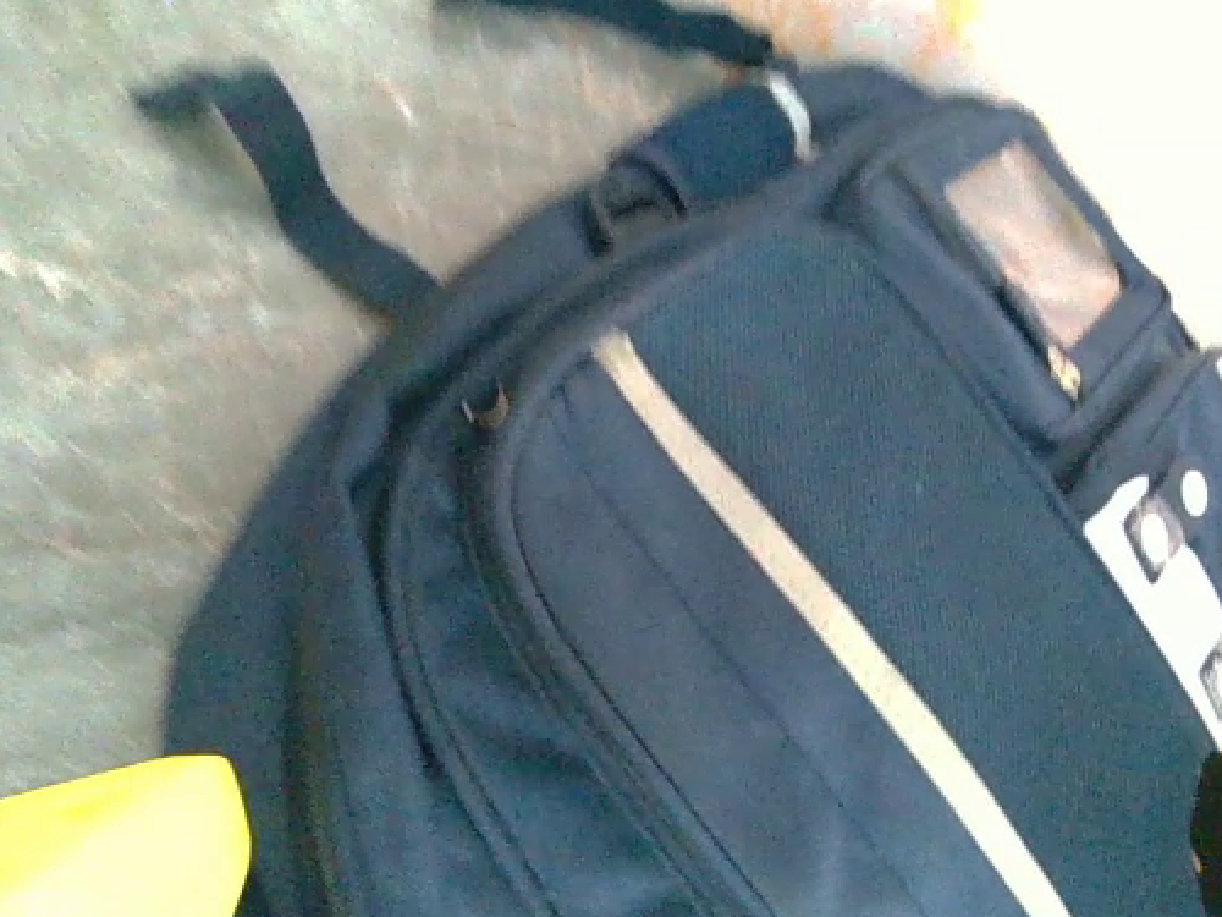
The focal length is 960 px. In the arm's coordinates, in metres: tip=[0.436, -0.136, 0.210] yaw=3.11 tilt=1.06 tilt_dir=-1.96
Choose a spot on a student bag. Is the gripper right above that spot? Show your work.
Student bag: at (859, 595)
Going straight down, the gripper lands at: (383, 887)
Error right in the image ≈ 0.100 m
Error up in the image ≈ 0.069 m
Image right, in the arm's axes = (cos(yaw), sin(yaw)) = (cos(3.11), sin(3.11)) = (-1.000, 0.032)
Image up, in the arm's axes = (-sin(yaw), cos(yaw)) = (-0.032, -1.000)
Move = error right × image right + error up × image up = 0.100 × (-1.000, 0.032) + 0.069 × (-0.032, -1.000) = (-0.102, -0.066) m
Target = tip + move = (0.436, -0.136) + (-0.102, -0.066) = (0.334, -0.202) m
Length of the move = √((-0.102)² + (-0.066)²) = 0.121 m
Lined up (within 0.02 m)? 0.121 ≥ 0.02, so no
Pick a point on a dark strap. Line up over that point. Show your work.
Dark strap: at (299, 162)
Going straight down, the gripper lands at: (383, 887)
Error right in the image ≈ -0.047 m
Error up in the image ≈ 0.214 m
Image right, in the arm's axes = (cos(yaw), sin(yaw)) = (cos(3.11), sin(3.11)) = (-1.000, 0.032)
Image up, in the arm's axes = (-sin(yaw), cos(yaw)) = (-0.032, -1.000)
Move = error right × image right + error up × image up = -0.047 × (-1.000, 0.032) + 0.214 × (-0.032, -1.000) = (0.040, -0.216) m
Target = tip + move = (0.436, -0.136) + (0.040, -0.216) = (0.476, -0.352) m
Length of the move = √(0.040² + (-0.216)²) = 0.220 m
Lined up already (within 0.02 m)? 0.220 ≥ 0.02, so no
